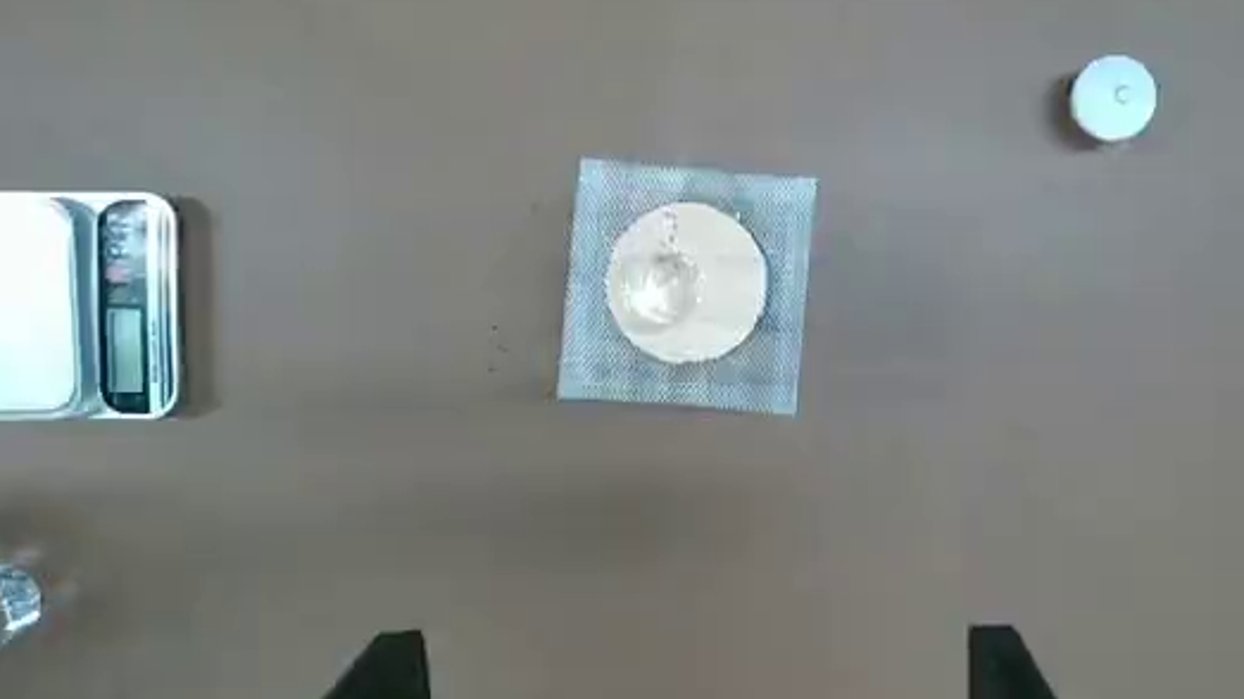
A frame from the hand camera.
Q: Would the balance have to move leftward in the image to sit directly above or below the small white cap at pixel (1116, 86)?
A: no
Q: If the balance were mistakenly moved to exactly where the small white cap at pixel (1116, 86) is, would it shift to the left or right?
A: right
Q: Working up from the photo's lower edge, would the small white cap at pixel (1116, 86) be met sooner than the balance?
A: no
